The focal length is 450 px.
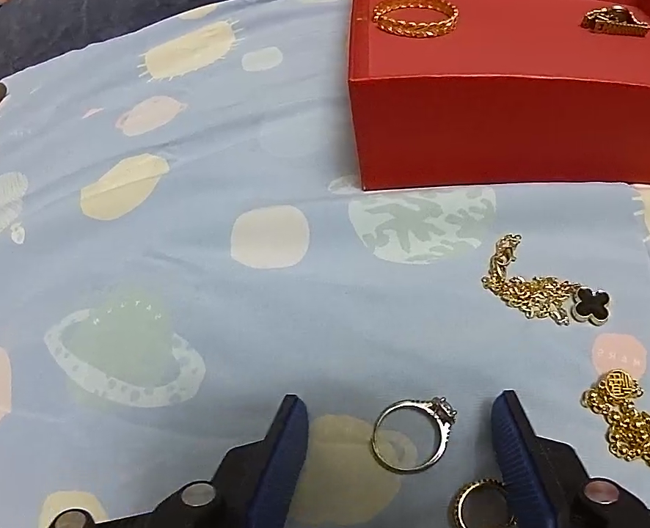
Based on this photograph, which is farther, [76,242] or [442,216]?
[76,242]

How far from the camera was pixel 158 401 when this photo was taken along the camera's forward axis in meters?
0.132

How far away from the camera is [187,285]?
157mm

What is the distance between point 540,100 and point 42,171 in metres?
0.252

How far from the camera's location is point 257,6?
30.9 cm

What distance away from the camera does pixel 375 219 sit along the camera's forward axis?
162 millimetres

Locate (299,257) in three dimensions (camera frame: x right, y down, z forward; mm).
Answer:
(-9, -2, 157)

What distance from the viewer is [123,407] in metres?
0.132

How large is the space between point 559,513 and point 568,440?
5.1 cm

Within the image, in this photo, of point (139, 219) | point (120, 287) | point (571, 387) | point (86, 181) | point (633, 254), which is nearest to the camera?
point (571, 387)

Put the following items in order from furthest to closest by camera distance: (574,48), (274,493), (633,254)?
(574,48) > (633,254) > (274,493)

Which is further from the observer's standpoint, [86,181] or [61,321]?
[86,181]

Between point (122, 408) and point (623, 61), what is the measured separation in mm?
317

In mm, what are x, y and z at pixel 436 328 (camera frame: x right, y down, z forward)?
(33, 19, 134)

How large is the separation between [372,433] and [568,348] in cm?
6.5

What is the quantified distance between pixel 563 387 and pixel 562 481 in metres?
0.050

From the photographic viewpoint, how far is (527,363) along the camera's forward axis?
12.2cm

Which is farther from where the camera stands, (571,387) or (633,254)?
(633,254)

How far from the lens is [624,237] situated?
14.3 centimetres

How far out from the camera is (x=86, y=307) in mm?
158

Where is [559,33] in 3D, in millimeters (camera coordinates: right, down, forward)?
(148, -158, 246)

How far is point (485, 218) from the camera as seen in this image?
0.512 feet

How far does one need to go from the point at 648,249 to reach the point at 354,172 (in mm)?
119
